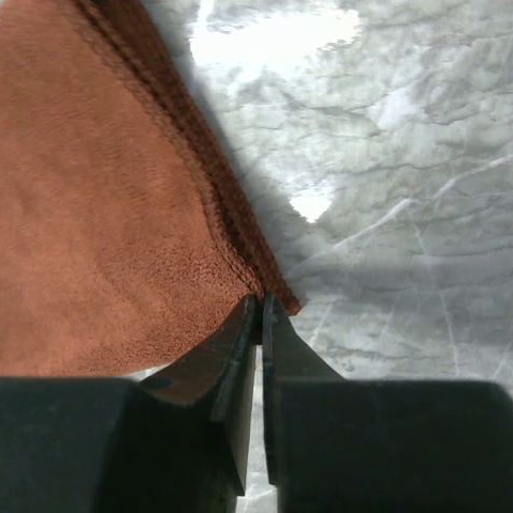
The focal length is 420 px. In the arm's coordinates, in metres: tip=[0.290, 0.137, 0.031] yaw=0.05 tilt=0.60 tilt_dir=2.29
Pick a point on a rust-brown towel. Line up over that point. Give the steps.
Rust-brown towel: at (94, 241)
Spot straight below the gripper: (280, 284)
Offset right in the image ≈ -0.090 m
Offset up in the image ≈ 0.006 m
Image right, in the arm's axes = (cos(yaw), sin(yaw)) = (cos(0.05), sin(0.05)) = (0.999, 0.050)
Image up, in the arm's axes = (-sin(yaw), cos(yaw)) = (-0.050, 0.999)
Move = offset right · image right + offset up · image up = -0.090 · (0.999, 0.050) + 0.006 · (-0.050, 0.999) = (-0.090, 0.001) m
Goal = tip + move = (0.290, 0.137) + (-0.090, 0.001) = (0.200, 0.138) m
Distance to move = √((-0.090)² + 0.001²) = 0.090 m
Lined up before moving (within 0.02 m)? 0.090 ≥ 0.02, so no
